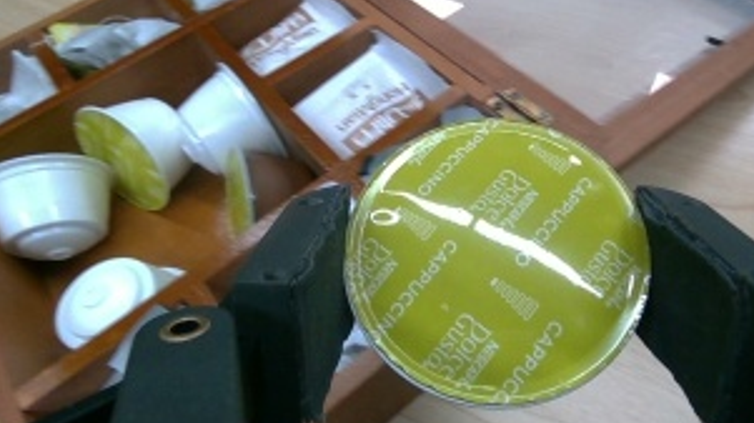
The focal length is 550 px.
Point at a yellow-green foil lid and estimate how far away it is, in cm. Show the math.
Location: (497, 261)
Endpoints: (346, 262), (647, 262)
Size in pixels = 647 - 346 = 301 px
Actual size: about 4.7 cm
Distance from the camera = focal length * actual size / size in pixels = 550 * 4.7 / 301 = 8.6 cm
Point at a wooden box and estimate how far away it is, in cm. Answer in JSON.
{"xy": [41, 374], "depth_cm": 16.6}
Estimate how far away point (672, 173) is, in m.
0.247
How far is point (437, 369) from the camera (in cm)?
7.8
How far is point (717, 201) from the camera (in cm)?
23.7
